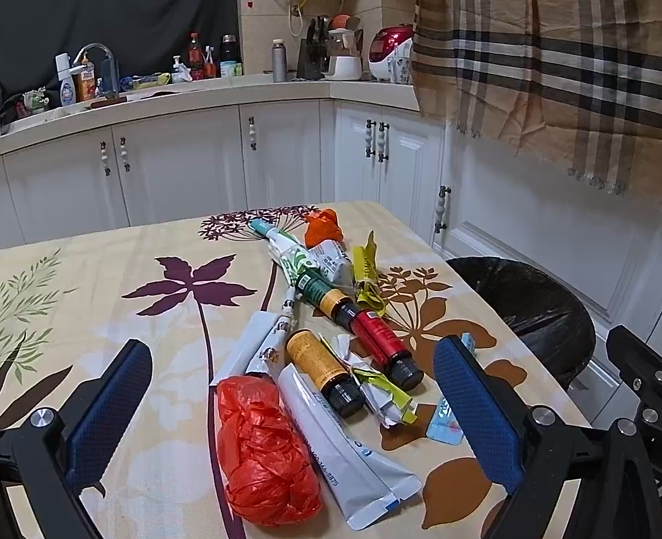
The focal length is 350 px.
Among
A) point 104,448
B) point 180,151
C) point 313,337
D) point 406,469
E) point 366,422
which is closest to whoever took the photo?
point 104,448

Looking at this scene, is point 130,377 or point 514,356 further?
point 514,356

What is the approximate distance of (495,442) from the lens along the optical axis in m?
0.073

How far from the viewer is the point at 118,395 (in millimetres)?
81

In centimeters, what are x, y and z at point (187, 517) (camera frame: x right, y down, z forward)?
(-7.2, 13.7, 14.1)

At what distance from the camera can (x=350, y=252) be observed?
15.50 inches

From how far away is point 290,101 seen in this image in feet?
3.633

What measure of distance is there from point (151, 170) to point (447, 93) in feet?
3.056

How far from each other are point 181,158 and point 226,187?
0.197 m

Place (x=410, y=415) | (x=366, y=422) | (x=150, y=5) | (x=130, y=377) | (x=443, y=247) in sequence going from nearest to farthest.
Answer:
(x=130, y=377), (x=410, y=415), (x=366, y=422), (x=443, y=247), (x=150, y=5)

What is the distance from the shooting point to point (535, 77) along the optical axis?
422mm

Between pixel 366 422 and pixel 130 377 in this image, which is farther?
pixel 366 422

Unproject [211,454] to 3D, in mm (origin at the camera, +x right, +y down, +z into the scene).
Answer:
(-68, 113, 180)

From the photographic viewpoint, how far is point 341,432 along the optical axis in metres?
0.173

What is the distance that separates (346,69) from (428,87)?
77.5 centimetres

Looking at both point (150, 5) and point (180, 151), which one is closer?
point (180, 151)

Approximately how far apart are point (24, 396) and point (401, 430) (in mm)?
283

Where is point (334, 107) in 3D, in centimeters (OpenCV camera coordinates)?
(2.4, -58.6, 117.0)

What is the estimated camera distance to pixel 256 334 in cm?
26.6

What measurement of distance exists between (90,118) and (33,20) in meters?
0.996

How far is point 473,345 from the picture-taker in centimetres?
24.5

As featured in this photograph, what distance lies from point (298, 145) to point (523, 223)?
857mm

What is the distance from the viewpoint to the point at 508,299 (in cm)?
52.8
